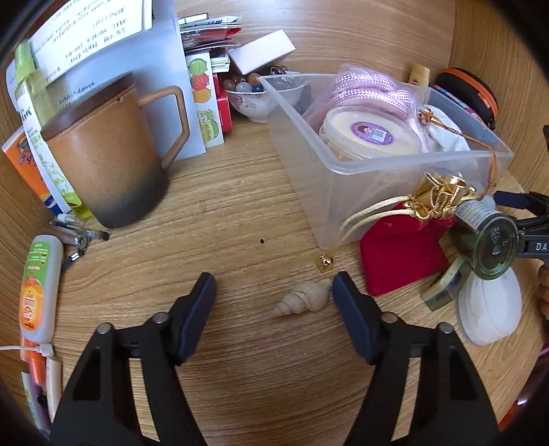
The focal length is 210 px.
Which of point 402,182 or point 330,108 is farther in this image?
point 330,108

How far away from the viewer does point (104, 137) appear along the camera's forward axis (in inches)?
3.75

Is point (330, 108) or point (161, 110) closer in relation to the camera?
point (330, 108)

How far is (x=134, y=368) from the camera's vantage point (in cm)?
8.6

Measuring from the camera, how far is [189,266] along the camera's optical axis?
0.132m

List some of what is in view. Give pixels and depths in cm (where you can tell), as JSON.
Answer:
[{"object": "small beige shell", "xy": [304, 302], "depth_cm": 11.5}, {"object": "clear plastic bin", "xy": [347, 185]}, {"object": "brown mug", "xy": [110, 154], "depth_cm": 10.5}, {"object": "white round case", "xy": [491, 309]}]

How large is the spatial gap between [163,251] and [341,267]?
0.125 m

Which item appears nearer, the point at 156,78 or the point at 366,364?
the point at 366,364

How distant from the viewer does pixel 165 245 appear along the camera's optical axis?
0.467 ft

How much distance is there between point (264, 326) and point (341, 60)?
0.379 m

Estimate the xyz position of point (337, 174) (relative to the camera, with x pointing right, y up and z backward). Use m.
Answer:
(0.025, 0.020, -0.082)

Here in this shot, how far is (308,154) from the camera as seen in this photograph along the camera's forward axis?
106 mm

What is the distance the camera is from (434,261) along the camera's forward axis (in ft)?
0.391

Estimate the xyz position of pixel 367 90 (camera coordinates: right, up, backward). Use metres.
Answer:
(0.063, 0.089, -0.113)

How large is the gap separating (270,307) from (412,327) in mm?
78

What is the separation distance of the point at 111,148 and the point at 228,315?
0.133m

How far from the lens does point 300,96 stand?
7.90 inches

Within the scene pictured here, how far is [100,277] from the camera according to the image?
12.3cm
